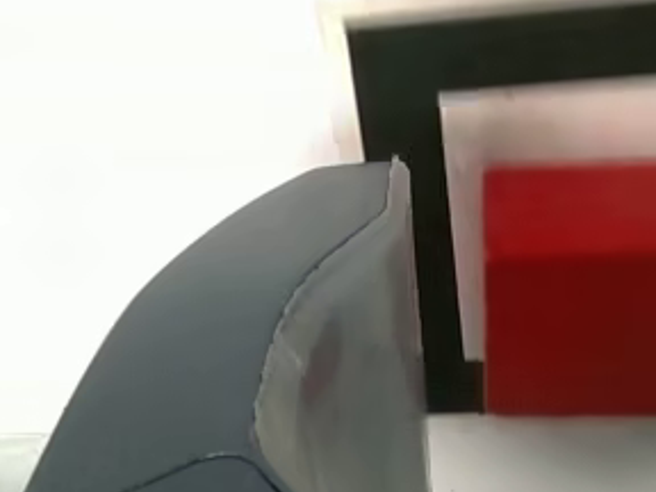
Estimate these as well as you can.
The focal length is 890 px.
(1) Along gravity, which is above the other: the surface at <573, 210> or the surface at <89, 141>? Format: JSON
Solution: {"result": "surface at <573, 210>"}
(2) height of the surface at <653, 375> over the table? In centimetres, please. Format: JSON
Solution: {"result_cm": 3.8}
